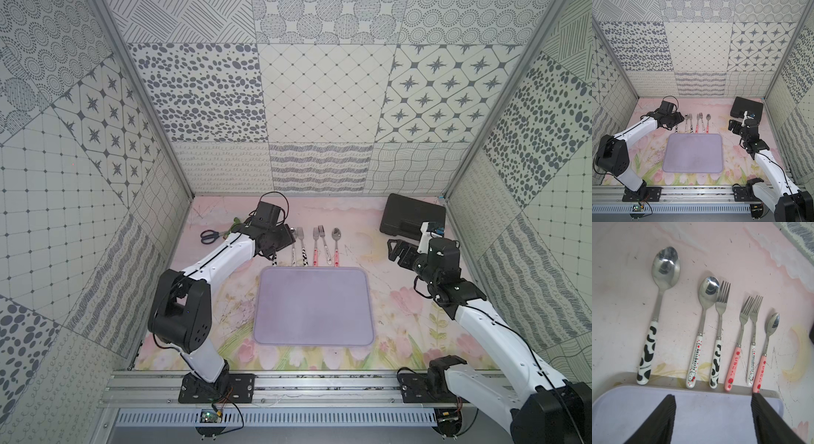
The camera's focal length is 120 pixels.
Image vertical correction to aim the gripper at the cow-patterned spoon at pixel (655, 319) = up
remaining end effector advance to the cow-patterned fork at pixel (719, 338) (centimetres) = 13.9
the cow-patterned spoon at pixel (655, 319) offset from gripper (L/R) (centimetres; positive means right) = -8.6
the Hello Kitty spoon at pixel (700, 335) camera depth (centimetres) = 21.4
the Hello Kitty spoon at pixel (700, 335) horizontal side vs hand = left
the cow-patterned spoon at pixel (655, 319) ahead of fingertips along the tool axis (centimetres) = 10.9
